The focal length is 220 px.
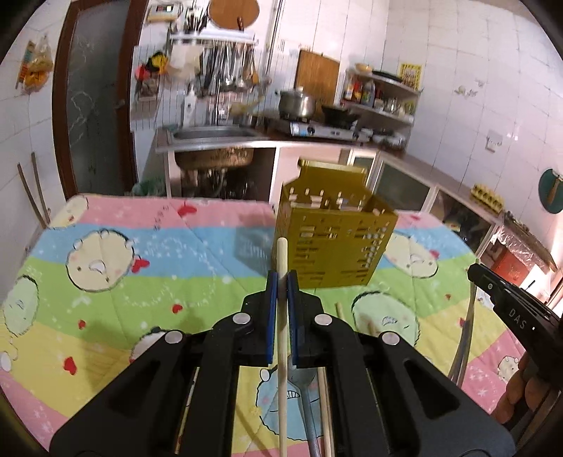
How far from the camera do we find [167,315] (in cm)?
22.5

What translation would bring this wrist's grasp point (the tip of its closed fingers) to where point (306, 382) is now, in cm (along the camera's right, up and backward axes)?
(2.7, -13.5, -5.6)

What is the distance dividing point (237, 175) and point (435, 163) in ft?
5.689

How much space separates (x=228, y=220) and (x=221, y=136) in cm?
81.3

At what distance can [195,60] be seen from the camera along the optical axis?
0.951 metres

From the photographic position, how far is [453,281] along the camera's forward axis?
1.089 feet

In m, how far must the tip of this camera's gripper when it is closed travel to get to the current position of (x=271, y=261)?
0.208

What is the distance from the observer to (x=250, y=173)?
1.403 m

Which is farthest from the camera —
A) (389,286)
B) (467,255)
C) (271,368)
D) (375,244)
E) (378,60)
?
(378,60)

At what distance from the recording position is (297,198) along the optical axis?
12.13 inches

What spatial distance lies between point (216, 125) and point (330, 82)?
1083 mm

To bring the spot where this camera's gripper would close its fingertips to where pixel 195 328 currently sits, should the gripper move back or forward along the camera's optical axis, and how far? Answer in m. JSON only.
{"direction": "forward", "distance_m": 0.091}

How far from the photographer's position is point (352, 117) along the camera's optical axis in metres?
1.411

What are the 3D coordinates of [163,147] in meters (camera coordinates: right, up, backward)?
(-0.506, 0.328, -0.795)

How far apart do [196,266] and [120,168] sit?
4.585ft

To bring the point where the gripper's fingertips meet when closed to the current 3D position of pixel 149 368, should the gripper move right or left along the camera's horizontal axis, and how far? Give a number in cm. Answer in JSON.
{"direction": "left", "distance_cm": 3.9}

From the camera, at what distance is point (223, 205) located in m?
0.439

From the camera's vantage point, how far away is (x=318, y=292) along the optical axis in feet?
0.985

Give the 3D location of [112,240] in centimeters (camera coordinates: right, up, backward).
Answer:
(-29.9, -2.9, -29.8)

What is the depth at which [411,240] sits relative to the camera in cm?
43.4

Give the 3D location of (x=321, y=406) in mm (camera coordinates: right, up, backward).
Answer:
(40, -188, -161)

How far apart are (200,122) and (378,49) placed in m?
1.997

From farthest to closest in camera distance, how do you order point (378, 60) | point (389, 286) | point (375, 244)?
1. point (378, 60)
2. point (389, 286)
3. point (375, 244)

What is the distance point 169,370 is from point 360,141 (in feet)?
5.671

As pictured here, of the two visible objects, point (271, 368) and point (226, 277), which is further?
point (226, 277)

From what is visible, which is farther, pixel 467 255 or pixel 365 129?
pixel 365 129

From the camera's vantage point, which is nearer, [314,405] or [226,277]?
[314,405]
